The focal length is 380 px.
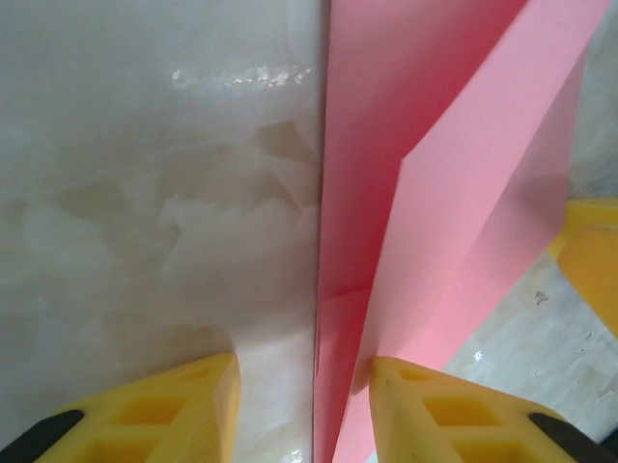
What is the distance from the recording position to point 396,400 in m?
0.071

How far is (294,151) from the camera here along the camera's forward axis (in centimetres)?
8.0

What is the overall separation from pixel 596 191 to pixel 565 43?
0.235 ft

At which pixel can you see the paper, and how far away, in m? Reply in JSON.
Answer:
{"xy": [425, 145], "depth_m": 0.093}

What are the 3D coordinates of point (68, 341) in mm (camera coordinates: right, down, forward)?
(-45, 21, 72)

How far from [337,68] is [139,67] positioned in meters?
0.037

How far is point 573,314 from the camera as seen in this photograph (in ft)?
0.613

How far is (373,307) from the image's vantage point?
105 mm

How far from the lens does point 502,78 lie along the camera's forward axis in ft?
0.323

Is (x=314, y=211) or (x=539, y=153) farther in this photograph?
(x=539, y=153)

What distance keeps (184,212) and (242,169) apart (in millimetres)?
14

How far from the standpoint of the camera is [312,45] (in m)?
0.073

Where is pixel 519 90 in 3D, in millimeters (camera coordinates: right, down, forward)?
(59, -40, 103)

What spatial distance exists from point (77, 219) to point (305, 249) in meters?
0.048

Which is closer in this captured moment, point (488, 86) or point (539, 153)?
point (488, 86)

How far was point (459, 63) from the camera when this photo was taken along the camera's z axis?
0.089m

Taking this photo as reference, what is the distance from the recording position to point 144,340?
0.080 metres
